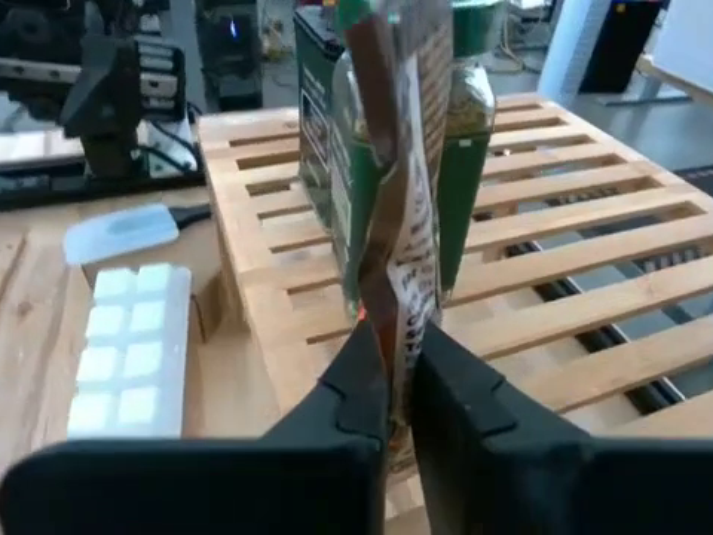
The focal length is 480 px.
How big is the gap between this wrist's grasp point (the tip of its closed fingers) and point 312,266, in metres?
0.097

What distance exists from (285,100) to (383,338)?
2646 millimetres

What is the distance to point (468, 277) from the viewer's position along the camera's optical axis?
0.638 ft

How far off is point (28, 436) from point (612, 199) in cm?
38.1

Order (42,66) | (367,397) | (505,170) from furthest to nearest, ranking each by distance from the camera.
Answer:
(42,66) → (505,170) → (367,397)

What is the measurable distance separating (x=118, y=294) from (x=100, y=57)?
0.152 meters

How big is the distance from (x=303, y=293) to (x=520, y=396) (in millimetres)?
127

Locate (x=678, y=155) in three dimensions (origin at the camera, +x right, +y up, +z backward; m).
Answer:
(1.552, 0.542, -2.322)

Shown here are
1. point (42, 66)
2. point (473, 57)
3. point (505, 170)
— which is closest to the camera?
point (473, 57)

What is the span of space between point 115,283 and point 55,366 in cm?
8.7

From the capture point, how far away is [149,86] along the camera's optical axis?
31.7 centimetres

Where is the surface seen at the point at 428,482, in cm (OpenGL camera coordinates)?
(1.3, -3.7, -8.4)

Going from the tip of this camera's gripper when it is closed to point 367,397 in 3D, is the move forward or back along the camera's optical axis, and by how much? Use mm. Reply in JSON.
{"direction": "back", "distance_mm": 39}

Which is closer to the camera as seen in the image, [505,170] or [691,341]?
[691,341]

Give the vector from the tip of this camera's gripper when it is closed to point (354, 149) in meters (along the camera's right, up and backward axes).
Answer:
(-0.010, 0.051, -0.025)

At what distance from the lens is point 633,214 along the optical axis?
0.237 m

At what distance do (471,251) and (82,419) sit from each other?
243 mm

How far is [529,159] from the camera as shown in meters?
0.276

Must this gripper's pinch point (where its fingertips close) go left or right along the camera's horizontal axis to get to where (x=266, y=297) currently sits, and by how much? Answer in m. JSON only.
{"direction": "left", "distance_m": 0.044}

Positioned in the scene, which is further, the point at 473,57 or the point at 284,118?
the point at 284,118

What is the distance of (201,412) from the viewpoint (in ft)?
1.087

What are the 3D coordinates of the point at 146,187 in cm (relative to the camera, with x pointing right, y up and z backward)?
(-23.0, 8.7, -52.1)

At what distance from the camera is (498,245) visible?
0.700ft

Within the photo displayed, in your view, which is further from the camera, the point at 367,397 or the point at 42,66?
the point at 42,66

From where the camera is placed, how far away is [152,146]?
523mm

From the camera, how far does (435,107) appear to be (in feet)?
0.272

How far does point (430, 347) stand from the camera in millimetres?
90
